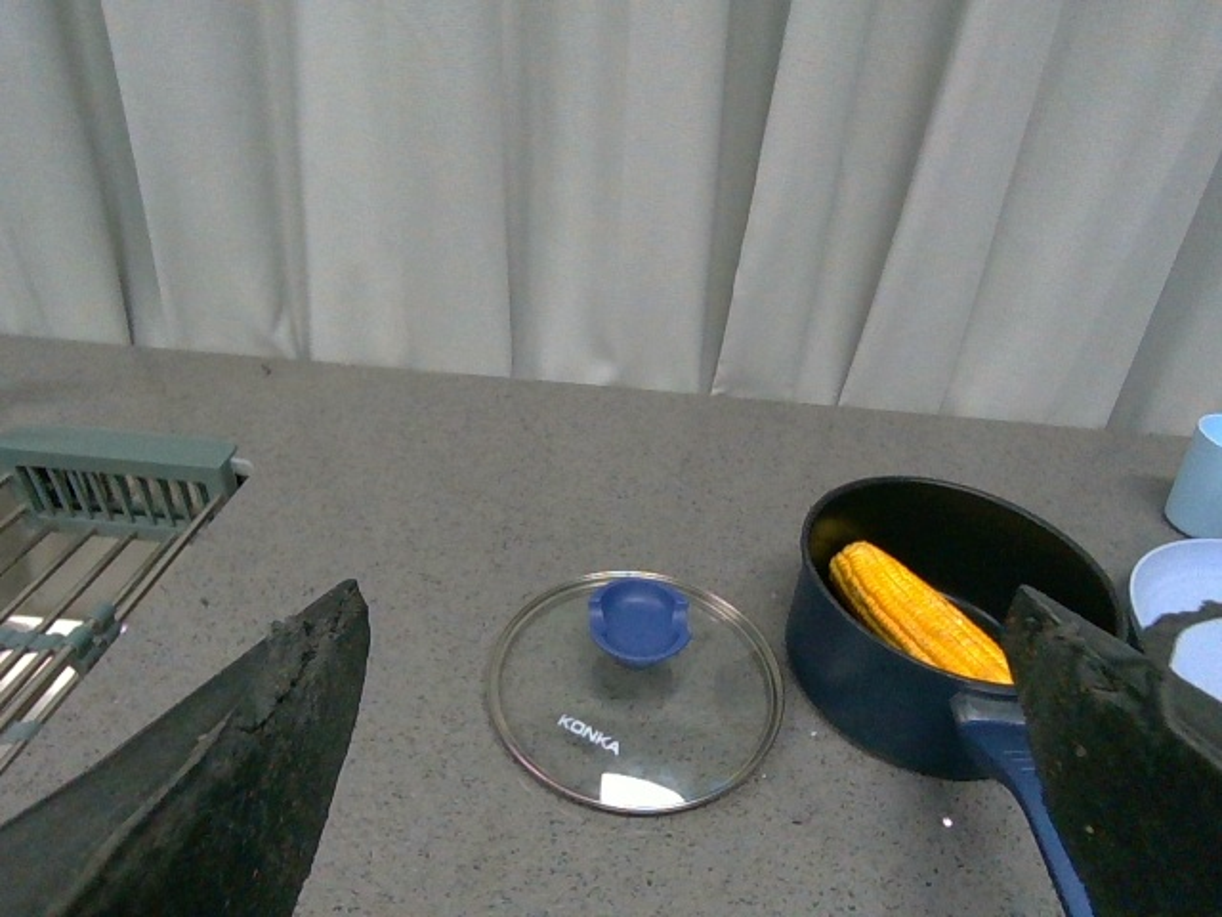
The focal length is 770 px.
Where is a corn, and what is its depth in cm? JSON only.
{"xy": [884, 593], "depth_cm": 43.3}
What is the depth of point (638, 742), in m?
0.41
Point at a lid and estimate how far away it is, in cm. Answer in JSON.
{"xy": [634, 688], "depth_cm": 44.0}
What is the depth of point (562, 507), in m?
0.58
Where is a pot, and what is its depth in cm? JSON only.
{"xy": [930, 721], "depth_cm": 37.5}
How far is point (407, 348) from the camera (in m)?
0.75
